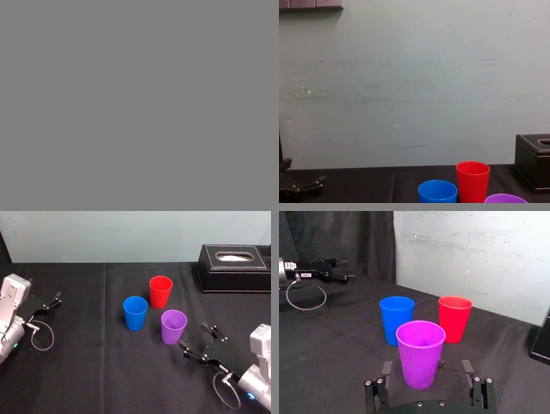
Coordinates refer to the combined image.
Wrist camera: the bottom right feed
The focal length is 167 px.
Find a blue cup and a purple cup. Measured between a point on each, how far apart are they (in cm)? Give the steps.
Blue cup: pixel (396, 319), depth ≈ 28.7 cm
Purple cup: pixel (420, 353), depth ≈ 19.1 cm
Offset across the image ≈ 5.3 cm
Depth offset = 28.7 − 19.1 = 9.6 cm
Distance = √(offset across the image² + depth offset²) = √(5.3² + 9.6²) = 11.0 cm
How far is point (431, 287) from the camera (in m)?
0.932
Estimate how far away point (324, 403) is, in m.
0.207
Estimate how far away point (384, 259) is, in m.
0.957
